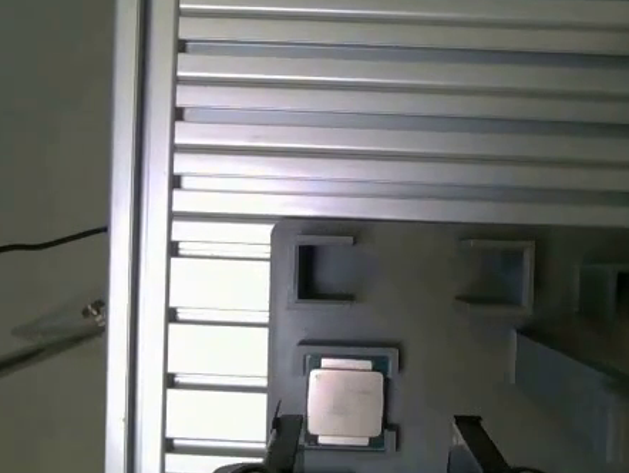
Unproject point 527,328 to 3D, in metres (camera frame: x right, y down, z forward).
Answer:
(0.124, 0.053, 0.320)

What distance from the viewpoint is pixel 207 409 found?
0.336 m

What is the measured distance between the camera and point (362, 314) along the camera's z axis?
32.5 cm

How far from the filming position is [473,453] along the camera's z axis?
0.130 metres

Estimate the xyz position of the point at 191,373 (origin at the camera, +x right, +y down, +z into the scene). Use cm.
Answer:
(-7.4, 8.3, 33.7)

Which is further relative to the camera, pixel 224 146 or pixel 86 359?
pixel 86 359

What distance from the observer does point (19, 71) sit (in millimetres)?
1203

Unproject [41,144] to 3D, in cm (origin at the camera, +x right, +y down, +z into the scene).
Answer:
(-56.8, -19.1, 119.8)

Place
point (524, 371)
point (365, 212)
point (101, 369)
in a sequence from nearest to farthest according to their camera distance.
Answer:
point (524, 371), point (365, 212), point (101, 369)

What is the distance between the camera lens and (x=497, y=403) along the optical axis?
0.320 meters

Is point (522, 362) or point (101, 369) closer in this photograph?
point (522, 362)

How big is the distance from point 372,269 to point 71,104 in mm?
1064

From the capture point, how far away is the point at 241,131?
337 mm

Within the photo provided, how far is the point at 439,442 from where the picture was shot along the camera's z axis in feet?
1.053

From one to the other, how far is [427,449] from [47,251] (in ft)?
3.528

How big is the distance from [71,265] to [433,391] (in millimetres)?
1040

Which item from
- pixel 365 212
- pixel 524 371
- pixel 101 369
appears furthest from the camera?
pixel 101 369

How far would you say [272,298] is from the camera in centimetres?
32.8

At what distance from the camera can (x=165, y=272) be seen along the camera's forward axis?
1.108 feet

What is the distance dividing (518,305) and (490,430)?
0.279ft

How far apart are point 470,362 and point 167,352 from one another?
180 mm

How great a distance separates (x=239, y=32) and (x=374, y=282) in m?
0.167

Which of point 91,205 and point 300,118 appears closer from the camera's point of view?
point 300,118
